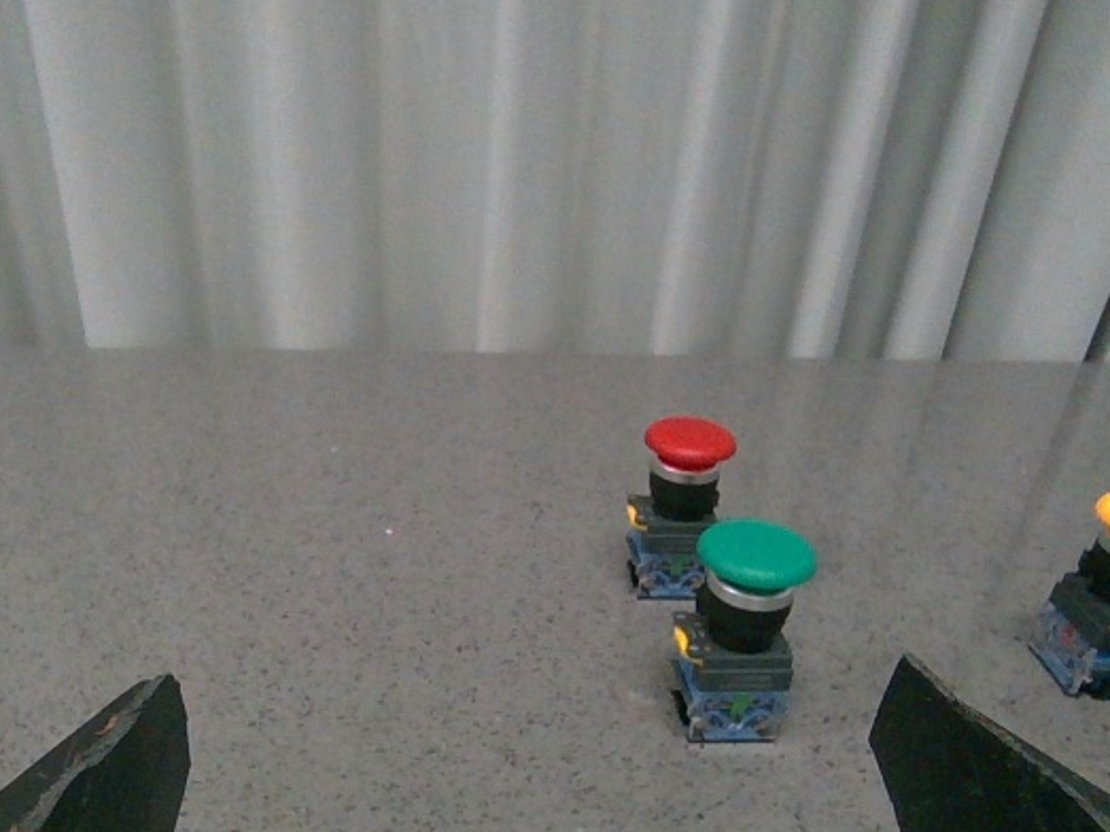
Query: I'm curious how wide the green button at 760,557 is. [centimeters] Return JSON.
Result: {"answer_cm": 4}
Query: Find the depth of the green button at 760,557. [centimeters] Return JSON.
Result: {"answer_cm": 28}
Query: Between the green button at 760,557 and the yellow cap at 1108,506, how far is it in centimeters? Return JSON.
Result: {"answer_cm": 15}
